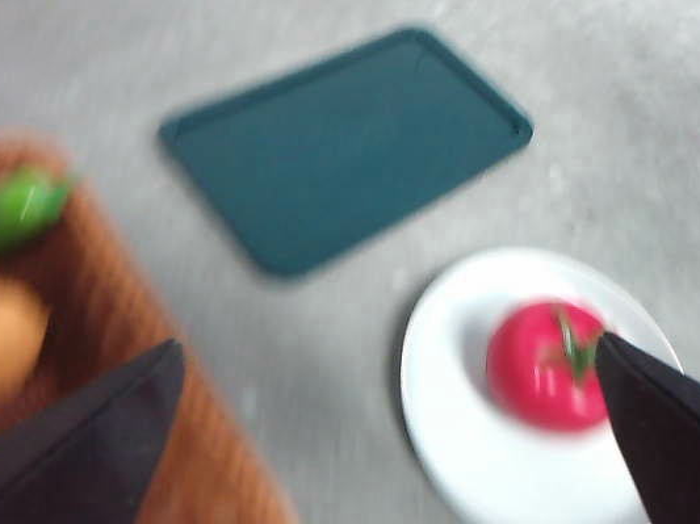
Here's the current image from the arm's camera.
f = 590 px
Query: Were the wrist camera rolled upside down about its lens axis, would the green pepper seen at [24, 202] show up to the left or right of the tomato seen at [541, 352]?
Result: Right.
Query: If a vertical crop line were drawn between the tomato seen at [541, 352] and the green pepper seen at [24, 202], which side, right or left, should you keep to retain the green pepper seen at [24, 202]?
Result: Left.
Query: Suppose a grasp at the current spot misses the egg seen at [7, 317]. Seen from the camera, which side of the egg seen at [7, 317] did the empty grasp land on, left or right?
Result: Right.
Query: To move the egg seen at [7, 317] farther from the frame's centre, would a right or left pan of the camera help?
Result: Right.
